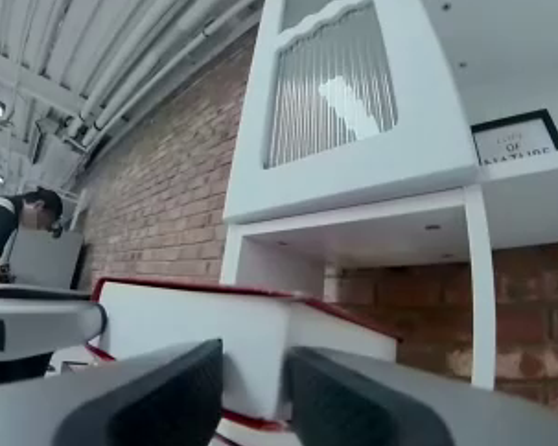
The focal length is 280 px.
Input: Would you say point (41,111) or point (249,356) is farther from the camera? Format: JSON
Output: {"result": "point (41,111)"}
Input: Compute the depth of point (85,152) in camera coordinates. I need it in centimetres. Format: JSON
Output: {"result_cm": 259.3}
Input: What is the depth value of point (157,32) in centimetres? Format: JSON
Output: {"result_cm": 150.7}
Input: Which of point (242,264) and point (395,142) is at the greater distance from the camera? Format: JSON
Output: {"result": "point (242,264)"}
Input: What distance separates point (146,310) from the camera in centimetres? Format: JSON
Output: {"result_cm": 13.4}
